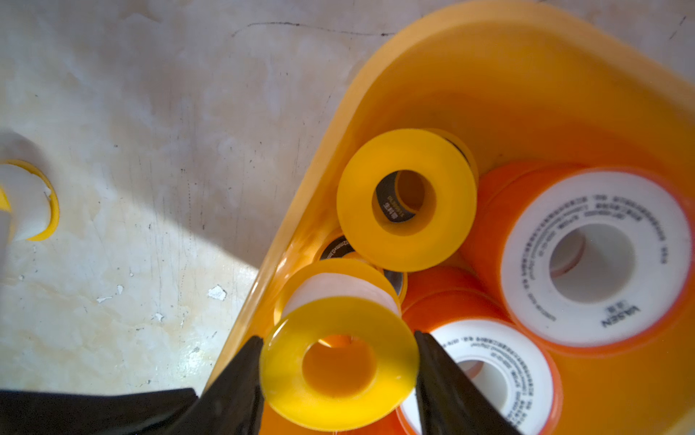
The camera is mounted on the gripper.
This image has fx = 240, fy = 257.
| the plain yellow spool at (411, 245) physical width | 6.0 cm. |
